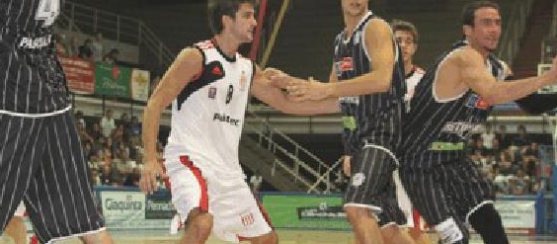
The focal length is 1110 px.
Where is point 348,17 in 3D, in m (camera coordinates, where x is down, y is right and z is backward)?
(-0.63, 0.42, -6.72)

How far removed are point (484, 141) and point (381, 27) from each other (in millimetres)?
19624

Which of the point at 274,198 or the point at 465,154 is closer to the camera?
the point at 465,154

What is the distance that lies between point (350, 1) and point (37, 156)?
2.62 m

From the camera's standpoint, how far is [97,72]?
2614 centimetres

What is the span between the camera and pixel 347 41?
22.0 ft

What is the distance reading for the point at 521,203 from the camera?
21.6 metres

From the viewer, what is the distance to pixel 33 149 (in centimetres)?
453

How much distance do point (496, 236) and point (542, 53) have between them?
70.9 feet

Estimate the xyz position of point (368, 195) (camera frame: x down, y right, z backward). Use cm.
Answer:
(42, 52, -641)

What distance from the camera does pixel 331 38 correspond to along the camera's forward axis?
104 feet

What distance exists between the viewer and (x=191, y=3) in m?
34.2

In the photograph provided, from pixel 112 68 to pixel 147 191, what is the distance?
69.9 ft

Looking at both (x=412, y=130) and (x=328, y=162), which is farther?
(x=328, y=162)

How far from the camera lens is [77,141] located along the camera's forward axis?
474cm

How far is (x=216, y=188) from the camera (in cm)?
657

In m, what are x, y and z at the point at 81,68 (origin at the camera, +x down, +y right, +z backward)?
(-1.22, -4.51, -25.50)

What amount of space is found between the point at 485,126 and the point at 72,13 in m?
10.6

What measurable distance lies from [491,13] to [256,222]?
1.85 meters

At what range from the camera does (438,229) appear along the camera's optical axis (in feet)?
21.8

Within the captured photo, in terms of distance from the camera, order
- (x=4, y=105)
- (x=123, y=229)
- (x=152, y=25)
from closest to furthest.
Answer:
(x=4, y=105)
(x=123, y=229)
(x=152, y=25)

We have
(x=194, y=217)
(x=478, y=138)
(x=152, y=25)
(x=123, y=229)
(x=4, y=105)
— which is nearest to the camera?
(x=4, y=105)

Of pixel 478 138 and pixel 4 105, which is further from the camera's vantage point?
pixel 478 138
